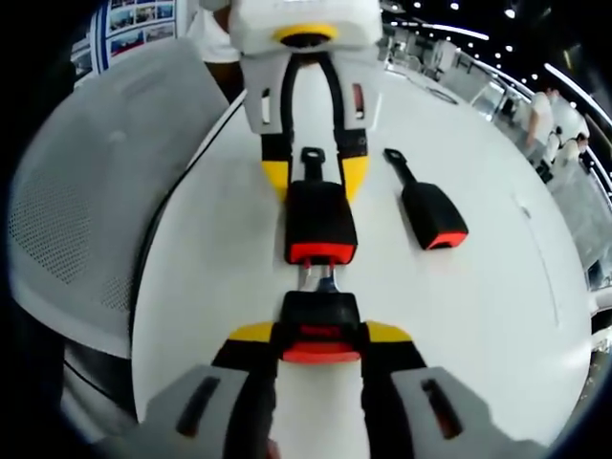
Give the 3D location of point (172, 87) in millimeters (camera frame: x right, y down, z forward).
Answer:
(-194, -204, 173)

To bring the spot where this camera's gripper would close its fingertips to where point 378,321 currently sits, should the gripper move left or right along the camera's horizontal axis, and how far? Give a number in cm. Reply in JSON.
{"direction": "right", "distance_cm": 4.4}

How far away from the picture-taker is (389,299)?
0.466 ft

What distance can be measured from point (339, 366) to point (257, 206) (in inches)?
5.89

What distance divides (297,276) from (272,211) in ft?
0.213

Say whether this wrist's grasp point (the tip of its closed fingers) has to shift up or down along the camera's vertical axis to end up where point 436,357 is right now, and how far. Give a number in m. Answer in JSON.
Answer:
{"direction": "down", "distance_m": 0.036}

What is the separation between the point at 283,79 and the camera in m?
0.108

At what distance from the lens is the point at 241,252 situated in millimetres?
154

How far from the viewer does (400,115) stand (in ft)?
1.134

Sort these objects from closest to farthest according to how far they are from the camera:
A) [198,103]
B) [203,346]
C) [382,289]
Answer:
[203,346]
[382,289]
[198,103]

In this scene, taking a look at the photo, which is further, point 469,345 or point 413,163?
point 413,163

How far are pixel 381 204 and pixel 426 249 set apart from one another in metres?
0.064

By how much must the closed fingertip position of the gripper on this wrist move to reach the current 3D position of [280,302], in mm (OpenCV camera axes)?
(-26, -13, 11)

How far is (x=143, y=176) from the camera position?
0.157 meters

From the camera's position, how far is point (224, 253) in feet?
0.499

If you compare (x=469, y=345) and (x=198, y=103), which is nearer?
(x=469, y=345)

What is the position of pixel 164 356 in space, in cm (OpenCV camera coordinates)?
(-11.1, 9.2, 10.1)

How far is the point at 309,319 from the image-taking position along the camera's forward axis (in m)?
0.110

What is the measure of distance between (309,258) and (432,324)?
0.115m

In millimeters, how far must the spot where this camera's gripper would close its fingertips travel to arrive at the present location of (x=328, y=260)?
48

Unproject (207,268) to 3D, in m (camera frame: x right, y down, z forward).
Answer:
(-0.084, 0.027, 0.144)

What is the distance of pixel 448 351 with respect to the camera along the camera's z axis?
0.118 meters

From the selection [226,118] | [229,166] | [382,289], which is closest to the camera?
[382,289]

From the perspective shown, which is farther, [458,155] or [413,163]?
[458,155]

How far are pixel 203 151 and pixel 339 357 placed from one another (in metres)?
0.272

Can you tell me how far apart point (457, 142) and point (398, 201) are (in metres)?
0.314

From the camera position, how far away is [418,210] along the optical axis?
168mm
